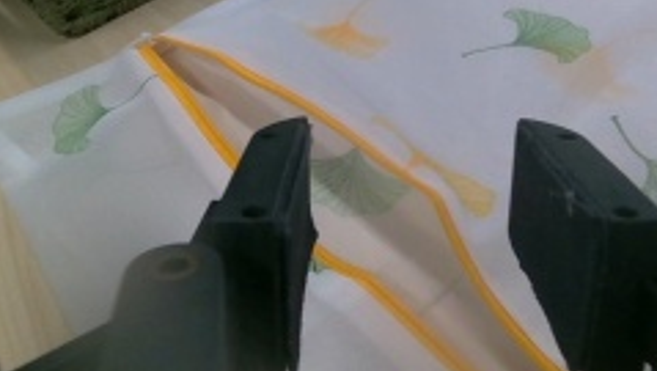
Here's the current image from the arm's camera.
(1) Is the distance from the camera to pixel (534, 111) greater than the distance to pixel (4, 83)? Answer yes or no.
Solution: no
(2) How far is pixel (268, 256) located from pixel (4, 83)?
Solution: about 32.2 centimeters
(3) Tell me the distance from the viewpoint to pixel (268, 256).
Solution: about 7.6 centimeters
(4) Order pixel (116, 72) and pixel (622, 34) by distance to the camera: which is closest?
Solution: pixel (622, 34)
(5) Tell me the distance from the viewpoint to pixel (292, 53).
Solution: about 30.1 centimeters
(6) At what distance from the camera does pixel (251, 9) appear?
Solution: about 33.8 centimeters
(7) Tell me how far it is between pixel (116, 72) and pixel (292, 53).
Solution: about 9.4 centimeters
